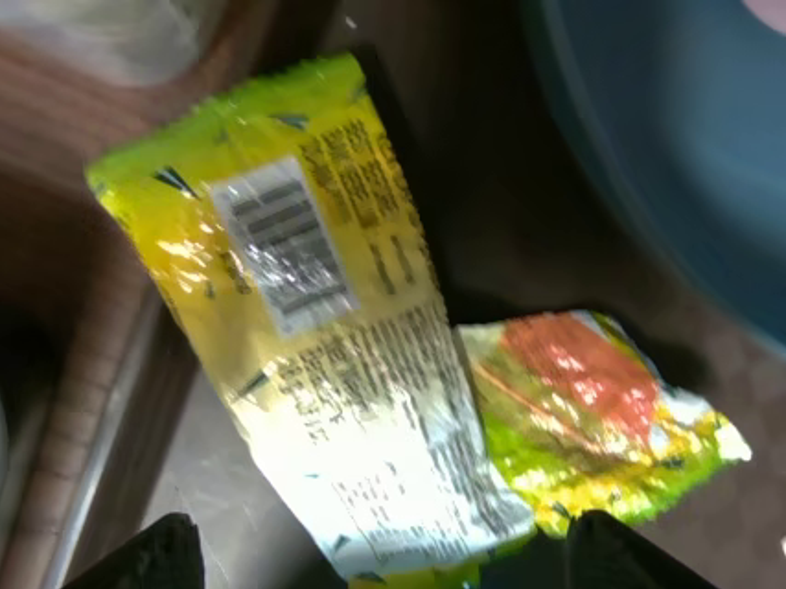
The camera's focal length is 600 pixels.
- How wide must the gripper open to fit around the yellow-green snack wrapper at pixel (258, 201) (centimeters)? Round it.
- 5 centimeters
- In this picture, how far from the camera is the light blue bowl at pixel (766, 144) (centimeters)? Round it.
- 14 centimeters
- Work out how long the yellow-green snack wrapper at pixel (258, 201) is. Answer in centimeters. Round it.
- 13 centimeters
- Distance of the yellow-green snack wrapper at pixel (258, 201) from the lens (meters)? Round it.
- 0.11 meters
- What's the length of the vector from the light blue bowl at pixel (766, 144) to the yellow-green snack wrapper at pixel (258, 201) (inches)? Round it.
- 5 inches
